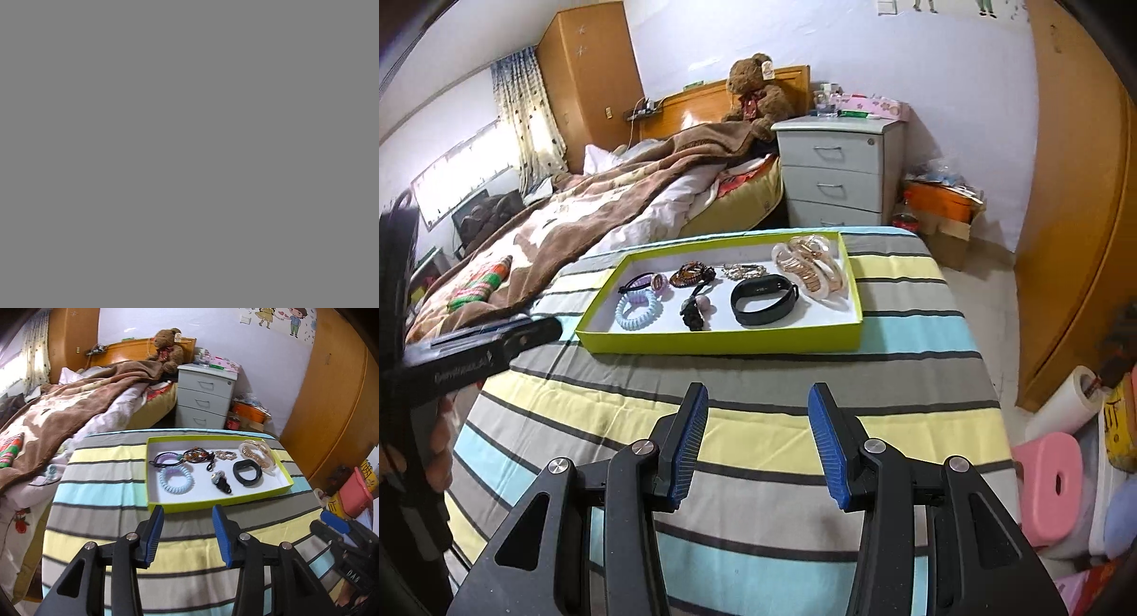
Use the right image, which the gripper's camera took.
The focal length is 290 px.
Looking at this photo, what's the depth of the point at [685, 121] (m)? Depth: 1.550 meters.
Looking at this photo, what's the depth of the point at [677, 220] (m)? Depth: 0.748 meters.
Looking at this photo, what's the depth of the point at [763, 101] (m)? Depth: 0.921 meters.
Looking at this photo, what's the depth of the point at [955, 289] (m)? Depth: 0.933 meters.
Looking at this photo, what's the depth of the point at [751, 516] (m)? Depth: 0.151 meters.
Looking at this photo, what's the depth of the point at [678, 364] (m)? Depth: 0.252 meters.
